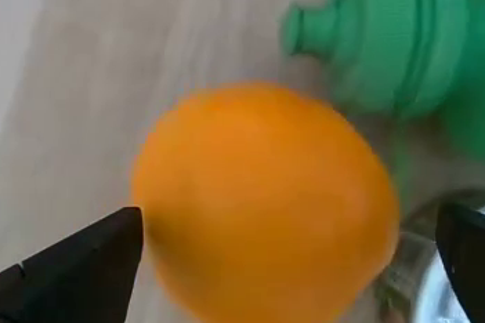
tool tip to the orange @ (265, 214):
0.3 inches
